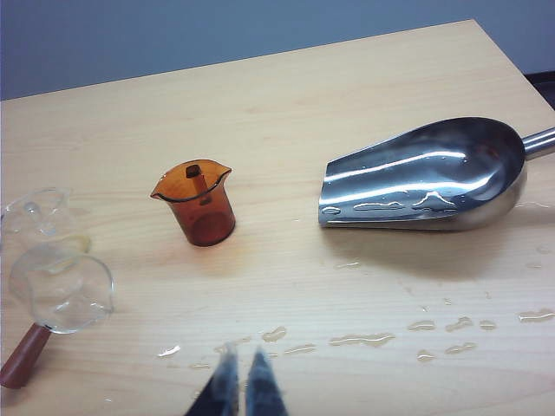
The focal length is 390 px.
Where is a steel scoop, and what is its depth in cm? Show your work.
Position in the image: (425, 178)
Endpoints: (324, 174), (526, 174)
Span in pixels = 526 - 324 = 202 px
Real span ≈ 16.5 cm
Distance = focal length * real span / span in pixels = 390 * 16.5 / 202 = 31.9 cm
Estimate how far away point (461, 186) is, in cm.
33.4
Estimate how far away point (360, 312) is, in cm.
28.6
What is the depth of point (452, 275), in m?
0.296
